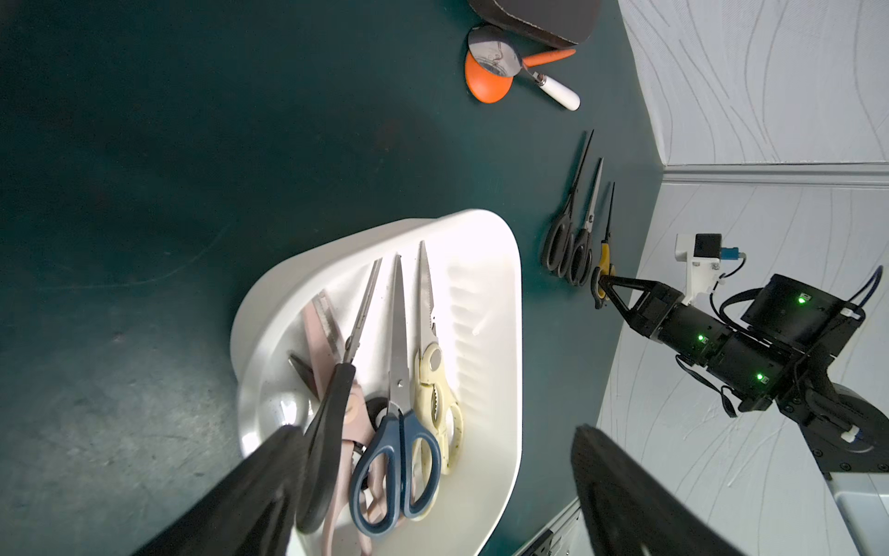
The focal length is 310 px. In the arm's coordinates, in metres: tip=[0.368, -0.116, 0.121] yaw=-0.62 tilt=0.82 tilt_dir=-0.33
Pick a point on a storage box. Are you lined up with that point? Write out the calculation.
Storage box: pixel (500, 299)
Spot straight below the gripper: (310, 341)
Gap right in the picture ≈ 0.113 m
Gap up in the picture ≈ 0.001 m
Picture right, in the arm's axes = (cos(yaw), sin(yaw)) = (cos(-0.62), sin(-0.62)) = (0.814, -0.581)
Picture up, in the arm's axes = (-sin(yaw), cos(yaw)) = (0.581, 0.814)
Move = gap right × picture right + gap up × picture up = 0.113 × (0.814, -0.581) + 0.001 × (0.581, 0.814) = (0.093, -0.065) m
Target = tip + move = (0.368, -0.116) + (0.093, -0.065) = (0.461, -0.181) m
Length of the move = √(0.093² + (-0.065)²) = 0.113 m
Lined up (within 0.02 m)? 0.113 ≥ 0.02, so no
